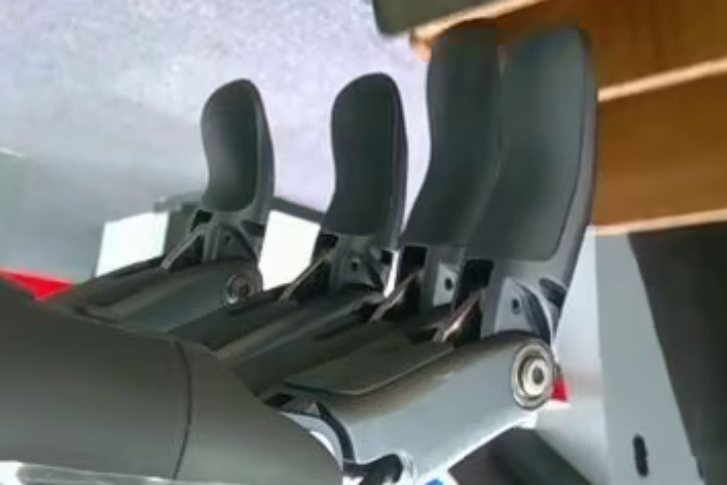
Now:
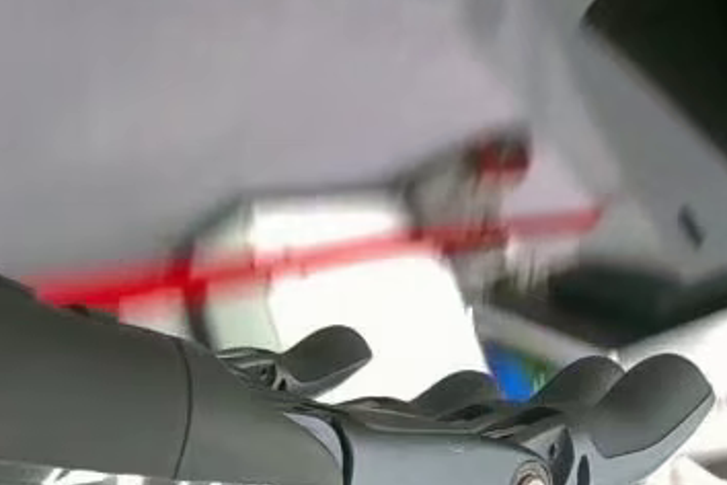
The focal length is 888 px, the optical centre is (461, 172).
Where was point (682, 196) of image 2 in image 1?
[641, 428]
